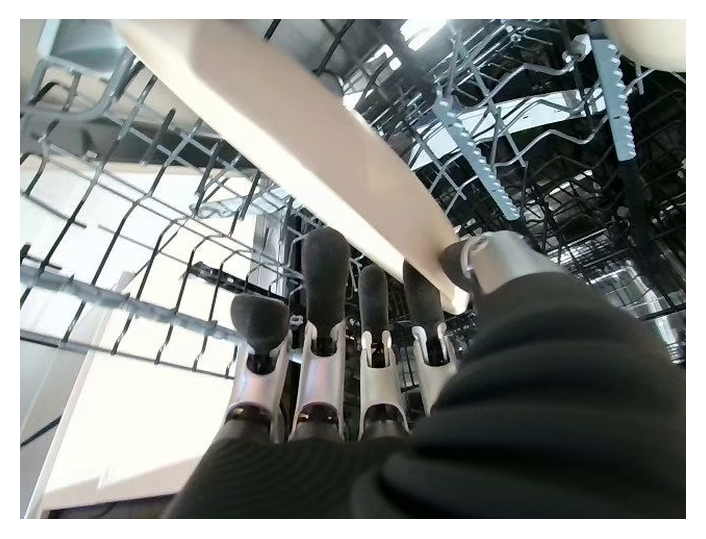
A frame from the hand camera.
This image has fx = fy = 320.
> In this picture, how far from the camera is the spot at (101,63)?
8in
